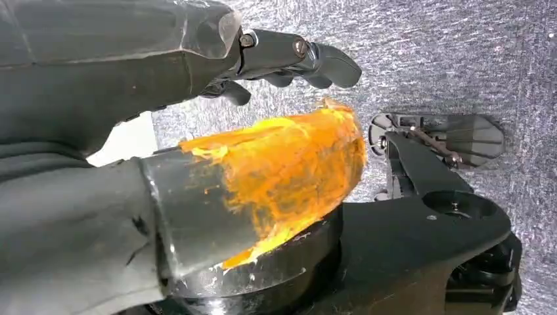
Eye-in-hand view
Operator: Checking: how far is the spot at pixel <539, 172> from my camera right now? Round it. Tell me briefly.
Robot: The z-distance from the camera to the spot at pixel <539, 172> is 42 cm.
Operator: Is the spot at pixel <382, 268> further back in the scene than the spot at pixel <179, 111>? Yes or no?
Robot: no
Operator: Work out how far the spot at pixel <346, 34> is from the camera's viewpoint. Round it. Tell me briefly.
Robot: In this image, the depth of the spot at pixel <346, 34> is roughly 56 cm.
